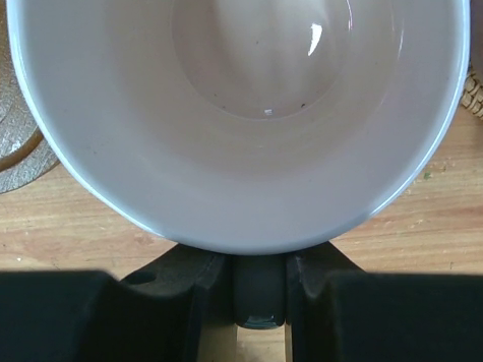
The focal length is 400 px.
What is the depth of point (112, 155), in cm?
9.2
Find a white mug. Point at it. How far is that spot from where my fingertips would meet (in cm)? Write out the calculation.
Where the fingertips would meet: at (263, 205), depth ≈ 14.9 cm
White mug: at (244, 77), depth ≈ 14.7 cm
Forward = object depth − fingertip depth = 14.7 − 14.9 = -0.2 cm
Right of the fingertips ≈ -0.7 cm
Down from the fingertips ≈ -4.8 cm
Distance = √(forward² + right² + down²) = √((-0.2)² + (-0.7)² + (-4.8)²) = 4.9 cm
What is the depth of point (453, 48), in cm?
8.2
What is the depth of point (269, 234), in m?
0.092
